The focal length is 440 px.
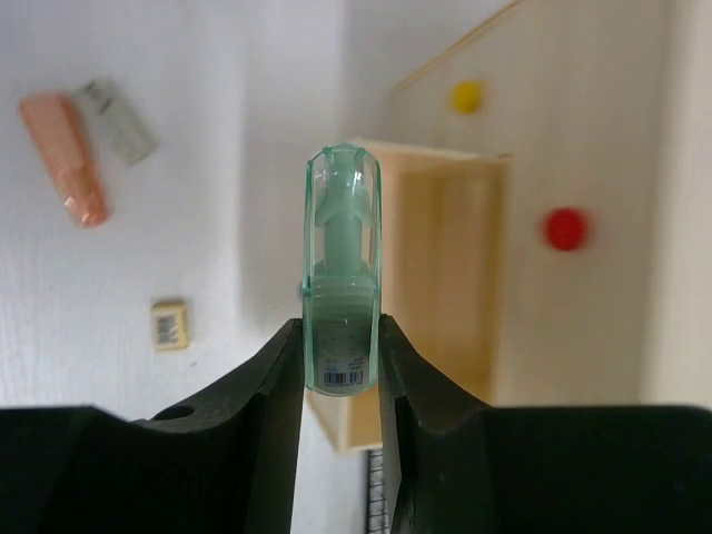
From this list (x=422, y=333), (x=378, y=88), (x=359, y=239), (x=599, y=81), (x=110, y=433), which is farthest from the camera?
(x=378, y=88)

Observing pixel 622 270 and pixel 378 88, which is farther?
pixel 378 88

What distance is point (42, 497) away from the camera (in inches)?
1.18

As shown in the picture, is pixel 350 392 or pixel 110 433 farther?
pixel 350 392

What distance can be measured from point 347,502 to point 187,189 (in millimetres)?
295

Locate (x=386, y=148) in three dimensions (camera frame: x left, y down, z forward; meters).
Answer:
(-0.013, -0.056, 0.204)

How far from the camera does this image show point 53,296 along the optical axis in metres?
0.292

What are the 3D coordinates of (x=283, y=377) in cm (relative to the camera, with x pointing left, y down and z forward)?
(1.6, 2.3, 9.5)

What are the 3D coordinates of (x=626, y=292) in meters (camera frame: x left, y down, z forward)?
(-0.099, 0.008, 0.161)

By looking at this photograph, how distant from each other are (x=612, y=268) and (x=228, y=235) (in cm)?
25.4

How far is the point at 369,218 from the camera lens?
0.125 metres

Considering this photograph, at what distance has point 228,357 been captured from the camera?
33.8 cm

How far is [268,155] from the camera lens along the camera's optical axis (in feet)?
1.089

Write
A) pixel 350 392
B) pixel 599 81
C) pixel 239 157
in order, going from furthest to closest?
pixel 239 157 > pixel 599 81 > pixel 350 392

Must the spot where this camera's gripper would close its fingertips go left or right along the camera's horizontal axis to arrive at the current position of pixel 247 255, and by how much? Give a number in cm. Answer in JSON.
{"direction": "left", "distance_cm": 7.9}

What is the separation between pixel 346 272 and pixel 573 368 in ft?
0.377

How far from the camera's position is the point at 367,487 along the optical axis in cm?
39.1

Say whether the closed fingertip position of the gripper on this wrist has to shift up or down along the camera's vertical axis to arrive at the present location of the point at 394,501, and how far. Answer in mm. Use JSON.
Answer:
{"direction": "down", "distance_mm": 21}

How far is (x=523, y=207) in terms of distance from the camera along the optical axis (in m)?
0.213

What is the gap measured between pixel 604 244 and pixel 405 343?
0.339 ft

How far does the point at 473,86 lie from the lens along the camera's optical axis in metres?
0.248

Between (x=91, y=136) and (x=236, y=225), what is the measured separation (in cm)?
11.0

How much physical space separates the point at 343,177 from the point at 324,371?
64 mm

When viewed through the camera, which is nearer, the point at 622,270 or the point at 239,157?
the point at 622,270

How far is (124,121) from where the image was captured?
0.291 m

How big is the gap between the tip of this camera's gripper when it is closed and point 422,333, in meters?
0.152

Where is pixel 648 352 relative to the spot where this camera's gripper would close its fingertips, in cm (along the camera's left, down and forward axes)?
(-10.7, 1.0, 0.3)
